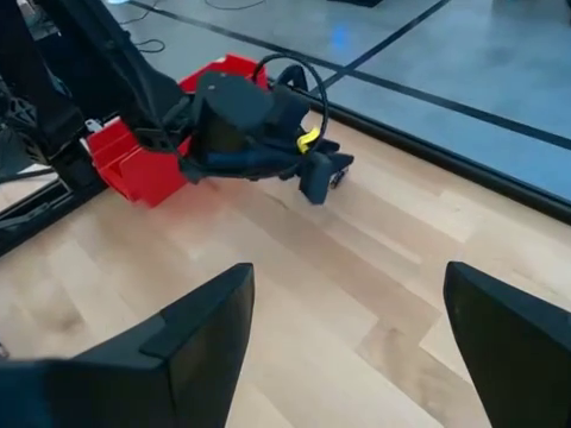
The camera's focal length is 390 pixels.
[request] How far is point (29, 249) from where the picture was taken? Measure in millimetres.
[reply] The camera is 609 millimetres from point (29, 249).
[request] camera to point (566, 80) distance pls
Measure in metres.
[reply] I'd estimate 2.008 metres.
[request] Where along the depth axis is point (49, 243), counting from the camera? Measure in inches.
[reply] I'd estimate 23.9 inches.
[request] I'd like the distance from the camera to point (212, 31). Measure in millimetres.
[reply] The camera is 3370 millimetres from point (212, 31).
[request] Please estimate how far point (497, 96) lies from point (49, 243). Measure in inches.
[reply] Around 86.8 inches.
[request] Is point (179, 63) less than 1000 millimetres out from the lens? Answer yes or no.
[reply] no
